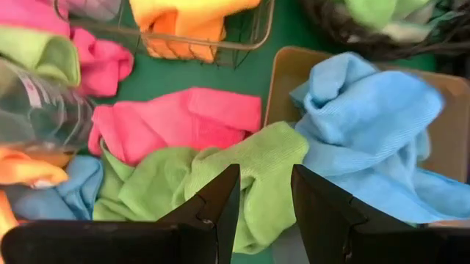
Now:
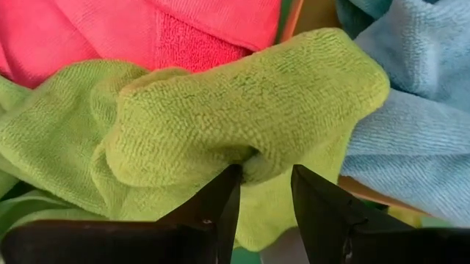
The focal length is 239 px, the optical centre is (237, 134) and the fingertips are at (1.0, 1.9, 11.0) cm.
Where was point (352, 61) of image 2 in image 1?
[289, 137]
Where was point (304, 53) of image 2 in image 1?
[267, 136]
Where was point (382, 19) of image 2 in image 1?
[307, 113]
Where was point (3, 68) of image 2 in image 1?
[122, 158]
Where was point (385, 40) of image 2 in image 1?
[312, 121]
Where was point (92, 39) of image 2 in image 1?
[164, 137]
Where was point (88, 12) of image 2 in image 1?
[162, 124]
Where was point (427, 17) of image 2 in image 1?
[319, 113]
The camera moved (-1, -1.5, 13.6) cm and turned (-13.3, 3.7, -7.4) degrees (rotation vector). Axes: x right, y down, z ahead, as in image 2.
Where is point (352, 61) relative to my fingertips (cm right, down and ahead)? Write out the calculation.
Match in image 1: (289, 137)
Lens distortion: small
Without the rotation = (289, 137) rotated by (13.3, -3.7, 7.4) degrees = (277, 87)
Shift in x = 277 − 352 = -75 px
Pixels from centre = 277 − 237 = 40 px
Depth = (focal length × move right − pixels from centre × move ahead) ÷ shift = (239 × (-1) − 40 × 13.6) ÷ (-75) = (-239 − 544) ÷ (-75) = -783 ÷ (-75) = 10.4 cm
Right of the camera = (x − centre x) × depth ÷ focal length = (352 − 237) × 10.4 ÷ 239 = 5.0 cm
Down from the camera = (y − centre y) × depth ÷ focal length = (61 − 134) × 10.4 ÷ 239 = -3.2 cm
Offset = (right, down, depth) − fingertips = (5.0, -3.2, 10.4) − (1.0, 1.9, 11.0) = (4.0, -5.1, -0.6) cm
Would the fingertips close on that exact spot? no
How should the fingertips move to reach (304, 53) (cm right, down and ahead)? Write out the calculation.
Match in image 1: (267, 136)
Lens distortion: small
Without the rotation = (267, 136) rotated by (13.3, -3.7, 7.4) degrees = (255, 83)
Shift in x = 255 − 304 = -49 px
Pixels from centre = 255 − 237 = 18 px
Depth = (focal length × move right − pixels from centre × move ahead) ÷ shift = (239 × (-1) − 18 × 13.6) ÷ (-49) = (-239 − 244.8) ÷ (-49) = -483.8 ÷ (-49) = 9.9 cm
Right of the camera = (x − centre x) × depth ÷ focal length = (304 − 237) × 9.9 ÷ 239 = 2.8 cm
Down from the camera = (y − centre y) × depth ÷ focal length = (53 − 134) × 9.9 ÷ 239 = -3.4 cm
Offset = (right, down, depth) − fingertips = (2.8, -3.4, 9.9) − (1.0, 1.9, 11.0) = (1.8, -5.3, -1.1) cm
Would the fingertips close on that exact spot? no
